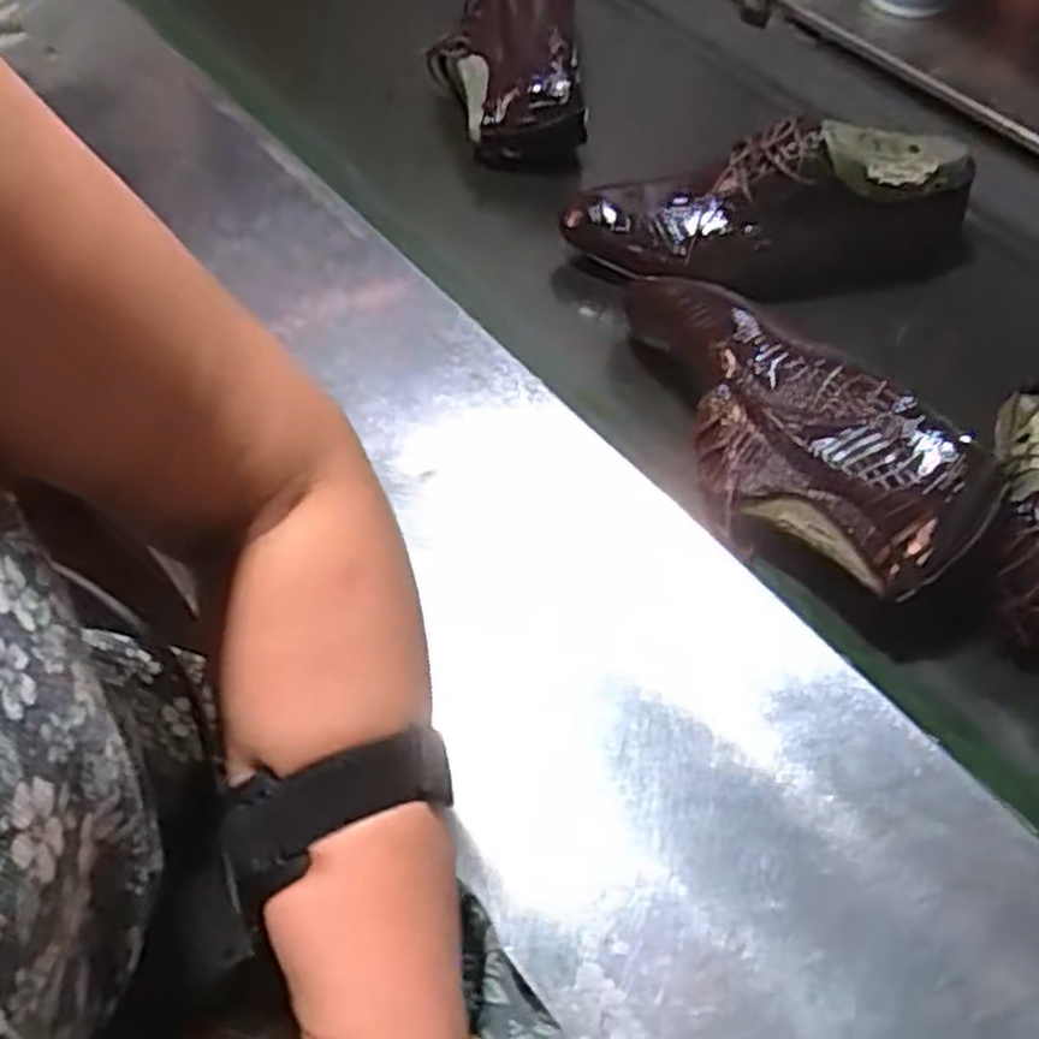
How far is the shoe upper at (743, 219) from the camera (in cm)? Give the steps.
Opposite edges: (564, 240), (976, 166)
Physical span ≈ 29.7 cm
Apparent span = √((976 − 564)² + (240 − 166)²) = 419 px
Focal length ≈ 940 px
Distance = focal length × physical span ÷ apparent span = 940 × 29.7 ÷ 419 = 66.6 cm
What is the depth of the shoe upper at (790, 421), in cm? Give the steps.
Opposite edges: (625, 311), (995, 516)
Physical span ≈ 24.7 cm
Apparent span = √((995 − 625)² + (516 − 311)²) = 423 px
Distance = focal length × physical span ÷ apparent span = 940 × 24.7 ÷ 423 = 54.9 cm
